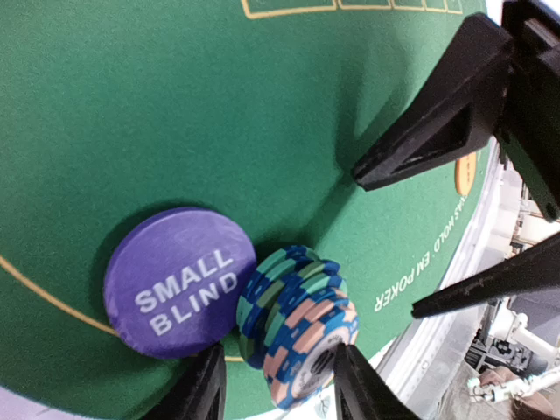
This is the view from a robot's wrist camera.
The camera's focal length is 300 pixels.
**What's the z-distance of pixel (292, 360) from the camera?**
Pixel (292, 360) sits about 0.070 m away.

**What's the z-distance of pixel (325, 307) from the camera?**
Pixel (325, 307) sits about 0.078 m away.

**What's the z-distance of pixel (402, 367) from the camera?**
Pixel (402, 367) sits about 0.237 m away.

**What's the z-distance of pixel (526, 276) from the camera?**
Pixel (526, 276) sits about 0.061 m away.

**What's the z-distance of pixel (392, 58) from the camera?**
Pixel (392, 58) sits about 0.124 m away.

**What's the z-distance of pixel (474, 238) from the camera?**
Pixel (474, 238) sits about 0.295 m away.

